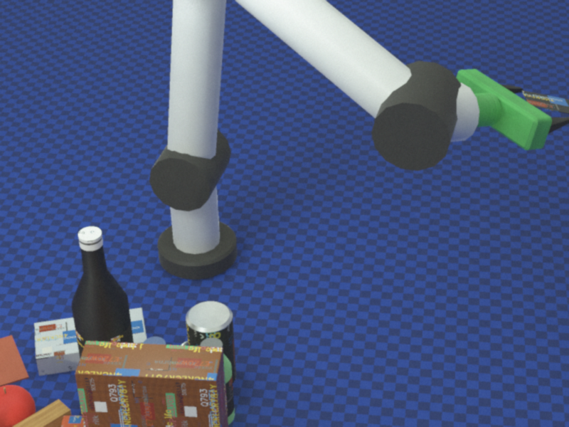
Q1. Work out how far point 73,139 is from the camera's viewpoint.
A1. 2.33 m

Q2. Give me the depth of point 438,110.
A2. 1.49 m

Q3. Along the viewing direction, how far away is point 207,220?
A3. 1.95 m

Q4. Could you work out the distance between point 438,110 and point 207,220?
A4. 0.57 m

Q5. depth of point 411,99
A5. 1.49 m

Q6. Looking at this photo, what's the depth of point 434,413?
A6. 1.72 m

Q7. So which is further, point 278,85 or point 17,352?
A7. point 278,85

